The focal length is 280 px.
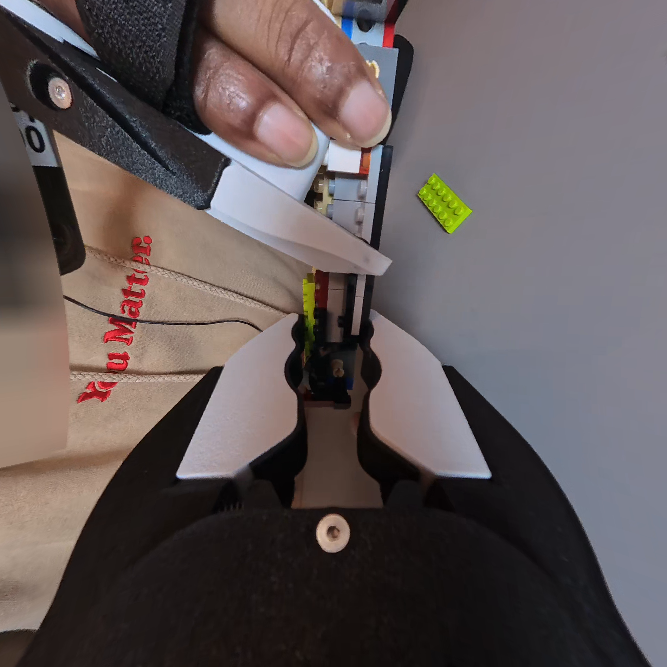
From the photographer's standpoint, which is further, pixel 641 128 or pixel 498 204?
pixel 498 204

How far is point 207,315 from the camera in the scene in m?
0.233

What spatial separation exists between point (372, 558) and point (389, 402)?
0.129ft

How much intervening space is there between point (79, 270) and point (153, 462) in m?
0.196

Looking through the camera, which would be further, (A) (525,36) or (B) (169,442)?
(A) (525,36)

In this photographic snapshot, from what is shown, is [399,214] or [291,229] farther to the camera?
[399,214]

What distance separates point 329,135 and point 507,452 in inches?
3.72

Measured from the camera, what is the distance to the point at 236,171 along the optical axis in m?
0.073

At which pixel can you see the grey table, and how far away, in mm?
(543, 325), 120 mm

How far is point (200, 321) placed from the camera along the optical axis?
230 mm

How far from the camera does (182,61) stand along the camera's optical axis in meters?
0.061

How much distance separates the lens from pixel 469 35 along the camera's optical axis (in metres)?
0.193

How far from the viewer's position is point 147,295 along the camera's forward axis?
213 millimetres

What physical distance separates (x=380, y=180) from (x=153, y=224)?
20.3 centimetres

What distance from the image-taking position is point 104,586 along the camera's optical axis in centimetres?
4.6

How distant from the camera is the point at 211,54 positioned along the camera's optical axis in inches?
2.50

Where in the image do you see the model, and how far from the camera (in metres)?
(343, 325), 0.113 metres

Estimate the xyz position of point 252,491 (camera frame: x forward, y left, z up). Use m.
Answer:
(0.059, 0.017, -0.033)

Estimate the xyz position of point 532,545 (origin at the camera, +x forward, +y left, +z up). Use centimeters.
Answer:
(5.1, -3.6, -3.8)

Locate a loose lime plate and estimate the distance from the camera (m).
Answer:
(445, 203), 0.176 m
